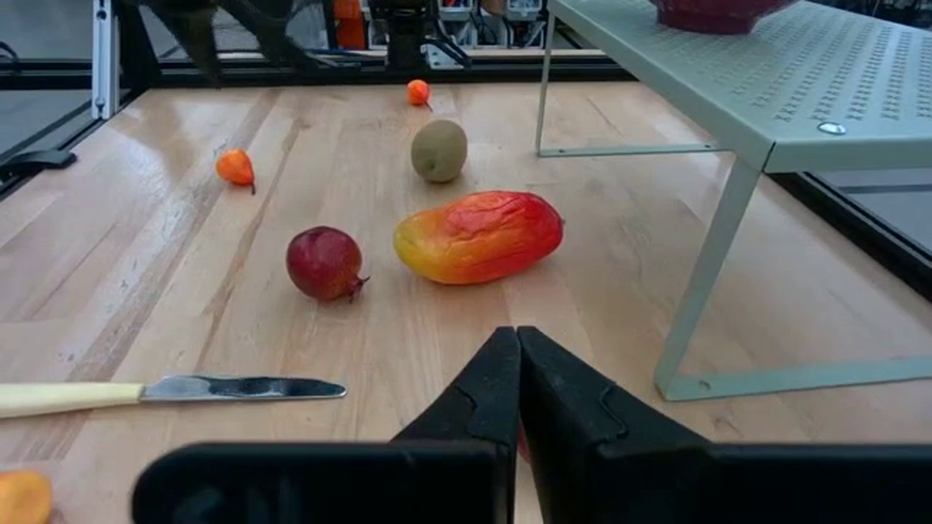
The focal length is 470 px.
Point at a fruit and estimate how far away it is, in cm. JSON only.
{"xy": [474, 240], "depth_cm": 31.4}
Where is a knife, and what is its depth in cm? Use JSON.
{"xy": [26, 399], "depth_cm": 24.5}
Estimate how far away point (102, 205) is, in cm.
41.4
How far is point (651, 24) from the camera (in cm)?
32.4
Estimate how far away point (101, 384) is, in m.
0.253
